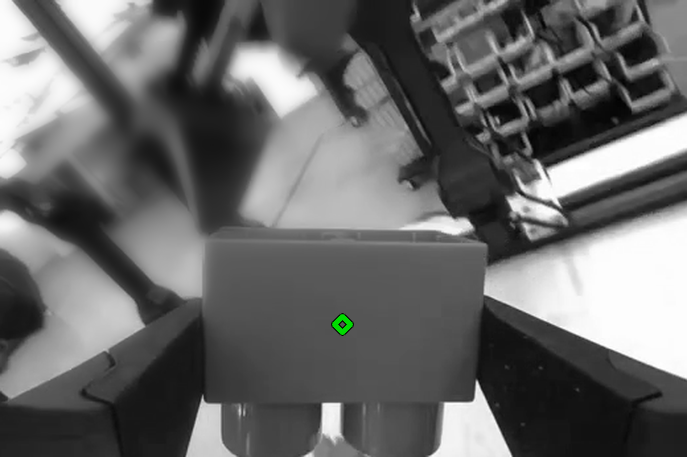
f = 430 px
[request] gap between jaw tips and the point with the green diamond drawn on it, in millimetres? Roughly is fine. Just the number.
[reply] 16
